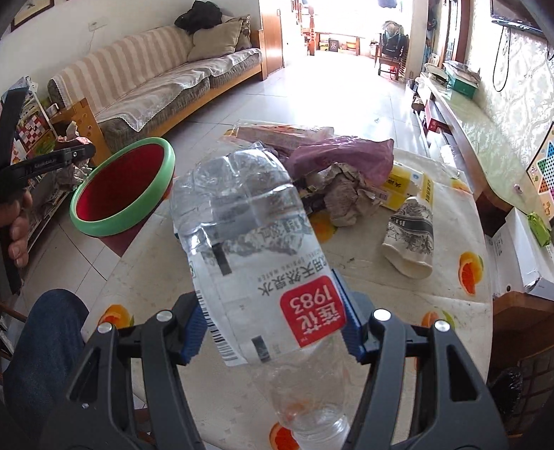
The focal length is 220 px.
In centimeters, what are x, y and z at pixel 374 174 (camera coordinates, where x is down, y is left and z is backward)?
(-6.2, -12.2, -24.9)

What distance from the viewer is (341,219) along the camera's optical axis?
258 millimetres

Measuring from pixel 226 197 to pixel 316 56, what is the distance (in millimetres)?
3945

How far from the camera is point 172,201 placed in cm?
8.8

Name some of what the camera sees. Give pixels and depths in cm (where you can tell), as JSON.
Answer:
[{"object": "table", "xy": [381, 289], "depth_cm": 21.8}, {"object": "white box", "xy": [523, 250]}, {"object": "yellow box", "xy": [406, 182], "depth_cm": 25.5}, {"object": "pink plastic bag", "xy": [345, 158], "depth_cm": 25.2}, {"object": "paper cup", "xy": [410, 239], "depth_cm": 22.7}, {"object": "clear plastic water bottle", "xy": [253, 250]}]

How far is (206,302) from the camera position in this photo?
78 millimetres

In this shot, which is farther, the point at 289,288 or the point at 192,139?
the point at 192,139

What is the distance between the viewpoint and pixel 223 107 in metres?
1.522

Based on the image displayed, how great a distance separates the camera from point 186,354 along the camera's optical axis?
64 mm

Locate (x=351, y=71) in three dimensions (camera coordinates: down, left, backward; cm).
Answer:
(-201.9, -99.6, -223.2)

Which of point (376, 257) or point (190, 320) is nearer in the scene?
point (190, 320)

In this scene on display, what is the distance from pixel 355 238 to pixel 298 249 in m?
0.198

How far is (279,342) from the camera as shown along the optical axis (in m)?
0.075

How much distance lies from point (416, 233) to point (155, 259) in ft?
1.076

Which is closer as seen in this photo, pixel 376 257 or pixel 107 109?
pixel 376 257

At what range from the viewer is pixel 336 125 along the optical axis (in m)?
1.281

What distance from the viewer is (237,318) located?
7.6 centimetres

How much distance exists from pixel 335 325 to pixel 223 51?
6.783ft
